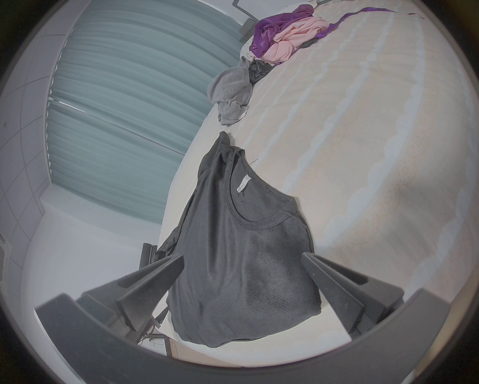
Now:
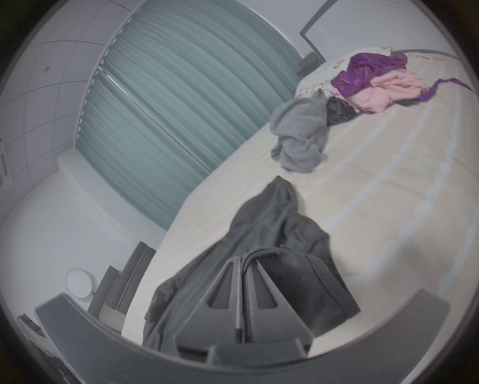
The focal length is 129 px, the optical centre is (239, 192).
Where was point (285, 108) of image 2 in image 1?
[214, 82]
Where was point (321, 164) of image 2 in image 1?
[244, 113]
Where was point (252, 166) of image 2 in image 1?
[210, 134]
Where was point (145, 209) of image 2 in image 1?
[137, 212]
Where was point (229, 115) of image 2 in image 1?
[185, 97]
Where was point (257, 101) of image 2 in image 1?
[207, 77]
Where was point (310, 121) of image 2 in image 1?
[233, 85]
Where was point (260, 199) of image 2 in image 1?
[211, 150]
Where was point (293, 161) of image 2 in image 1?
[225, 117]
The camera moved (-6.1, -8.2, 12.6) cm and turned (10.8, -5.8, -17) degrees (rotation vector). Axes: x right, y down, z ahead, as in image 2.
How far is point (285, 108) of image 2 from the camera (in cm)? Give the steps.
Same point in image 1: (214, 82)
Lens distortion: too large to triangulate
Estimated depth: about 29.0 cm
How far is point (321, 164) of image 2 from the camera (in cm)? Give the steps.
Same point in image 1: (244, 113)
Lens distortion: too large to triangulate
Estimated depth: about 22.5 cm
